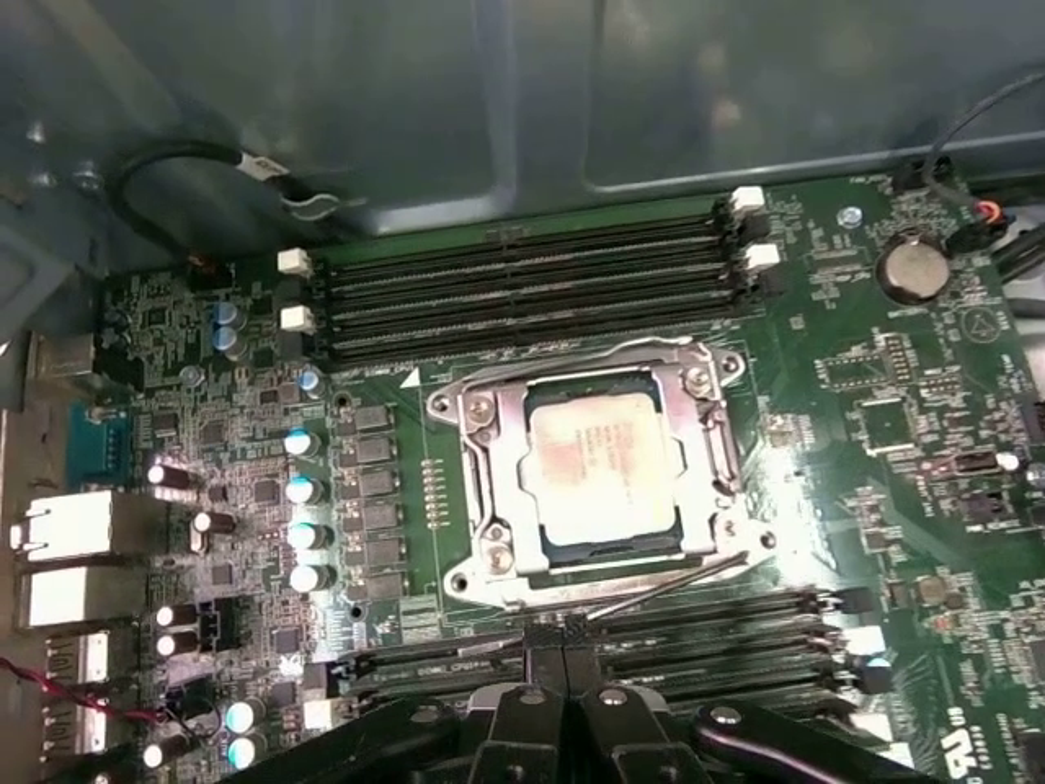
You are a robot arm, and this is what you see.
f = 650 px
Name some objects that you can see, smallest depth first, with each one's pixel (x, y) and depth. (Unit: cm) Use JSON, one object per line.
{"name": "red wire", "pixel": [53, 688], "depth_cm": 15.6}
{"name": "silver cylindrical capacitor", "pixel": [159, 753], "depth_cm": 17.6}
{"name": "silver cylindrical capacitor", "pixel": [244, 752], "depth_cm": 17.8}
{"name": "silver cylindrical capacitor", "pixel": [240, 717], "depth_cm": 18.1}
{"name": "silver cylindrical capacitor", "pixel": [170, 644], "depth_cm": 18.2}
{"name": "silver cylindrical capacitor", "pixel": [167, 616], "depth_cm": 18.4}
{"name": "silver cylindrical capacitor", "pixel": [304, 579], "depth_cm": 19.0}
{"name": "silver cylindrical capacitor", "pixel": [206, 521], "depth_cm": 19.1}
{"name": "silver cylindrical capacitor", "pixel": [301, 536], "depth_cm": 19.2}
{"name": "silver cylindrical capacitor", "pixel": [159, 476], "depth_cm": 19.5}
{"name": "silver cylindrical capacitor", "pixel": [299, 490], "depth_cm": 19.6}
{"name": "black cable", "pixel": [291, 190], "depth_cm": 19.8}
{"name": "silver cylindrical capacitor", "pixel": [297, 441], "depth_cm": 20.0}
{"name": "green motherboard", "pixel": [885, 445], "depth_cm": 20.2}
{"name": "silver cylindrical capacitor", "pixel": [311, 379], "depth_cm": 20.4}
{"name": "black cable", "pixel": [952, 195], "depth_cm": 20.6}
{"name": "silver cylindrical capacitor", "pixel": [226, 340], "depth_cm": 20.8}
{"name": "silver cylindrical capacitor", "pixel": [226, 314], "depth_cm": 21.1}
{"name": "black memory slot", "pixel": [495, 250], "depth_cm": 21.9}

